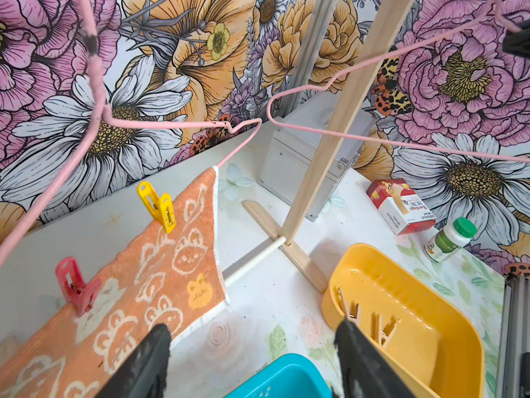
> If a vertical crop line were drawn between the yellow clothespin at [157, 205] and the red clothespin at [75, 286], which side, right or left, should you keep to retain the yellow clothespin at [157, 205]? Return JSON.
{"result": "right"}
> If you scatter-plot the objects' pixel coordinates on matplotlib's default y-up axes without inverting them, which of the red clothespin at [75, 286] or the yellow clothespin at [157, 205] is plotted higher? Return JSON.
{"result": "the red clothespin"}
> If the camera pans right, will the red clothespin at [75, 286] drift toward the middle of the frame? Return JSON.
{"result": "no"}
